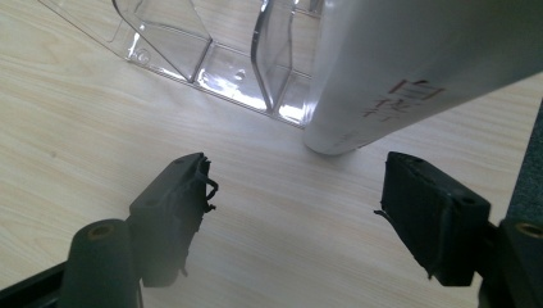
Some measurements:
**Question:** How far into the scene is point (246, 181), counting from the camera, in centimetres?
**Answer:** The depth is 24.6 centimetres.

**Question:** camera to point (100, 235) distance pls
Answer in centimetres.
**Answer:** About 6.2 centimetres.

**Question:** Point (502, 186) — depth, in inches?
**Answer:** The camera is 8.7 inches from point (502, 186).

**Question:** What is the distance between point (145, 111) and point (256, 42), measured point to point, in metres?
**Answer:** approx 0.176 metres

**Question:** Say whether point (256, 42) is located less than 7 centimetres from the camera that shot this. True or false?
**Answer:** False

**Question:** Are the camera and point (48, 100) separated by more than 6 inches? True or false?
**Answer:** True

